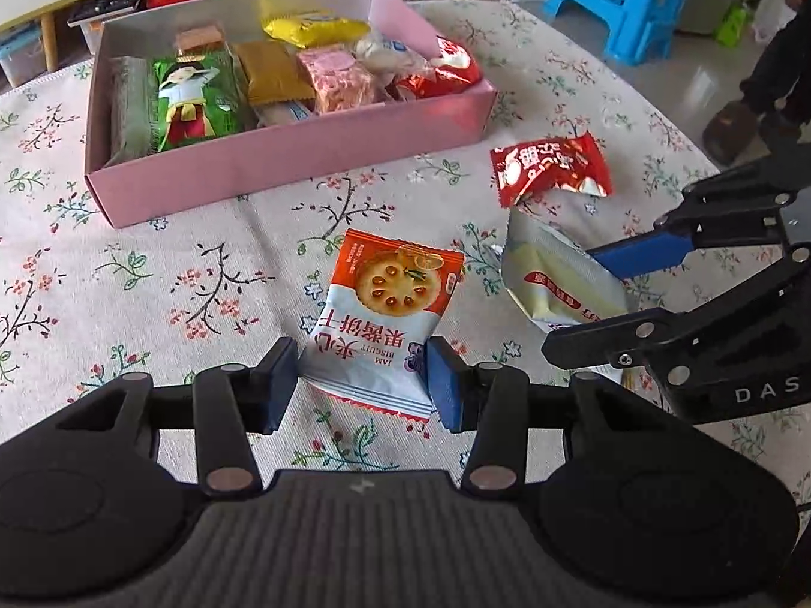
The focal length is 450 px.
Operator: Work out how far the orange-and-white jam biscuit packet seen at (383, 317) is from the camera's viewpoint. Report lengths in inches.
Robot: 6.1 inches.
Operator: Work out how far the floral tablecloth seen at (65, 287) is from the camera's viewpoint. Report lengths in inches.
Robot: 8.0 inches.
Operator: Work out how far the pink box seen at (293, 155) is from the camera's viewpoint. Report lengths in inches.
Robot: 9.6 inches.
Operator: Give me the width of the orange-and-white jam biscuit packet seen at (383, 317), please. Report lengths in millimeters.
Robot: 39 millimeters.
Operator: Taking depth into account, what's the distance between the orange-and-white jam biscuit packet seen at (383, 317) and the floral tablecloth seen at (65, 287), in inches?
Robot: 6.9 inches.
